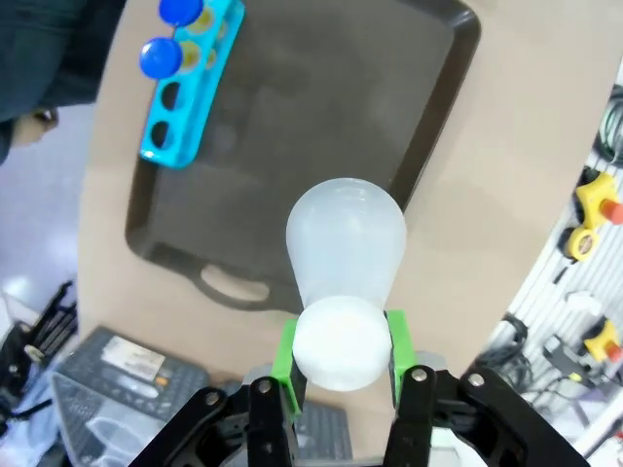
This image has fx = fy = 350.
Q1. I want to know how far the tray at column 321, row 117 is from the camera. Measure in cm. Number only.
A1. 34.8

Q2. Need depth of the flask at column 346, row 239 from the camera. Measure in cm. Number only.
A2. 18.4

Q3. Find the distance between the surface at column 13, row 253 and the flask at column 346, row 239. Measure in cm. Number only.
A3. 211.9

